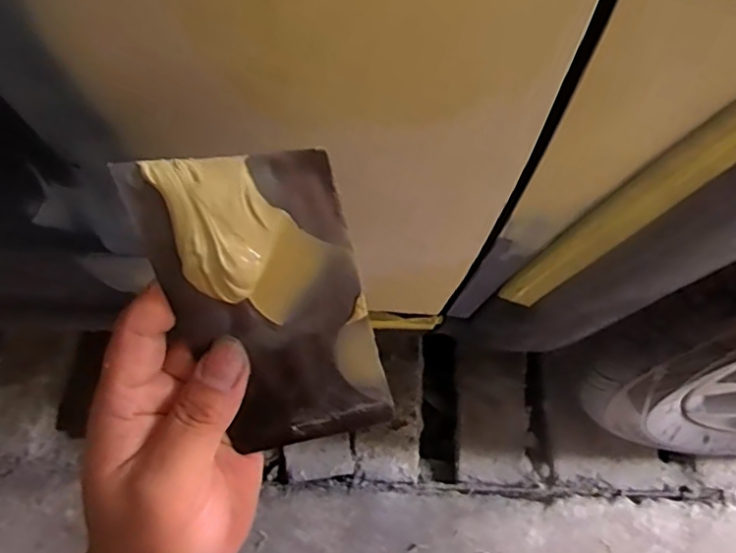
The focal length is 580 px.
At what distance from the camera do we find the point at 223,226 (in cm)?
20.3

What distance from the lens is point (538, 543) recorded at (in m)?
0.798

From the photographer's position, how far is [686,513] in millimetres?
826

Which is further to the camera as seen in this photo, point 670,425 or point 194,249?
point 670,425

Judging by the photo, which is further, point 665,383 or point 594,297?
point 665,383

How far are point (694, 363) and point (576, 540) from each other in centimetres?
40.7

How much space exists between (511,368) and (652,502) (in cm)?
27.6

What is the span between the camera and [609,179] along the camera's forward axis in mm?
301

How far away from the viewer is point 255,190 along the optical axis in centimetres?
20.6

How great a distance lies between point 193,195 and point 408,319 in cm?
31.9

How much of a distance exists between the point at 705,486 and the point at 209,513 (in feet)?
2.939

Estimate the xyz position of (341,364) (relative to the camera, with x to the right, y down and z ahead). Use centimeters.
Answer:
(-1.1, 3.7, 24.6)

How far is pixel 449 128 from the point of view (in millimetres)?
266

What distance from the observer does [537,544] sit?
2.615 feet

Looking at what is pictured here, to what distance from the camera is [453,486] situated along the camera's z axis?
0.893 metres

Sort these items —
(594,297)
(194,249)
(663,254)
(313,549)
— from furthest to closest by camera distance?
(313,549)
(594,297)
(663,254)
(194,249)

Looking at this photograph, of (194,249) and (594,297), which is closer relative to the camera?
(194,249)

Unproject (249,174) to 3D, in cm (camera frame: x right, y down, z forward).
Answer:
(-4.1, -3.5, 20.4)

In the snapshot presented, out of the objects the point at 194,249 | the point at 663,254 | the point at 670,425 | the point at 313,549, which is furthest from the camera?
the point at 313,549

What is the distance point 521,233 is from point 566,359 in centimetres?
64.4

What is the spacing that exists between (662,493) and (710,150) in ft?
2.553

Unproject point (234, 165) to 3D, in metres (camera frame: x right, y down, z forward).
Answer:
(-0.046, -0.038, 0.202)

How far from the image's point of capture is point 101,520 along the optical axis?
0.708ft
